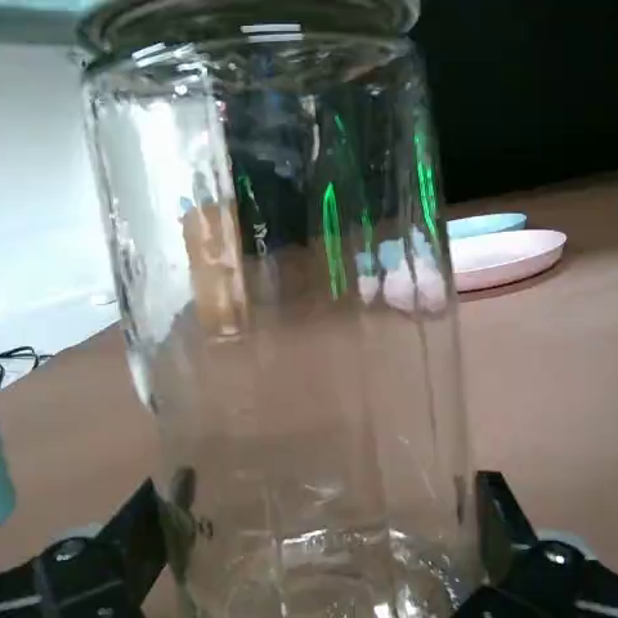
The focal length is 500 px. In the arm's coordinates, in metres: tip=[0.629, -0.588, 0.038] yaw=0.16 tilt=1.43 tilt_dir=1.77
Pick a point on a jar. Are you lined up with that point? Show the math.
Jar: pixel (260, 131)
Going straight down, the gripper lands at: (359, 573)
Offset right in the picture ≈ 0.015 m, after correcting for the viewing angle (in raw pixels, the point is left of the landing spot)
Offset up in the picture ≈ -0.050 m, after correcting for the viewing angle (in raw pixels, the point is above the landing spot)
Picture right, in the arm's axes = (cos(yaw), sin(yaw)) = (cos(0.16), sin(0.16)) = (0.987, 0.159)
Picture up, in the arm's axes = (-sin(yaw), cos(yaw)) = (-0.159, 0.987)
Move = offset right * picture right + offset up * picture up = 0.015 * (0.987, 0.159) + (-0.050) * (-0.159, 0.987) = (0.023, -0.047) m
Target = tip + move = (0.629, -0.588) + (0.023, -0.047) = (0.652, -0.635) m
Length of the move = sqrt(0.023^2 + (-0.047)^2) = 0.052 m
Lined up (within 0.02 m)? 0.052 >= 0.02, so no
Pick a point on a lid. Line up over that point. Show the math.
Lid: pixel (120, 25)
Going straight down, the gripper lands at: (359, 573)
Offset right in the picture ≈ 0.002 m
Offset up in the picture ≈ -0.059 m, after correcting for the viewing angle (in raw pixels, the point is above the landing spot)
Picture right, in the arm's axes = (cos(yaw), sin(yaw)) = (cos(0.16), sin(0.16)) = (0.987, 0.159)
Picture up, in the arm's axes = (-sin(yaw), cos(yaw)) = (-0.159, 0.987)
Move = offset right * picture right + offset up * picture up = 0.002 * (0.987, 0.159) + (-0.059) * (-0.159, 0.987) = (0.011, -0.058) m
Target = tip + move = (0.629, -0.588) + (0.011, -0.058) = (0.640, -0.646) m
Length of the move = sqrt(0.011^2 + (-0.058)^2) = 0.059 m
Lined up before the move (within 0.02 m)? 0.059 >= 0.02, so no
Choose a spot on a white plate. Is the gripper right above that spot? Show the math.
White plate: pixel (492, 254)
Going straight down, the gripper lands at: (359, 573)
Offset right in the picture ≈ 0.145 m
Offset up in the picture ≈ 0.417 m
Picture right, in the arm's axes = (cos(yaw), sin(yaw)) = (cos(0.16), sin(0.16)) = (0.987, 0.159)
Picture up, in the arm's axes = (-sin(yaw), cos(yaw)) = (-0.159, 0.987)
Move = offset right * picture right + offset up * picture up = 0.145 * (0.987, 0.159) + 0.417 * (-0.159, 0.987) = (0.077, 0.435) m
Target = tip + move = (0.629, -0.588) + (0.077, 0.435) = (0.706, -0.153) m
Length of the move = sqrt(0.077^2 + 0.435^2) = 0.442 m
Lined up (within 0.02 m)? 0.442 >= 0.02, so no
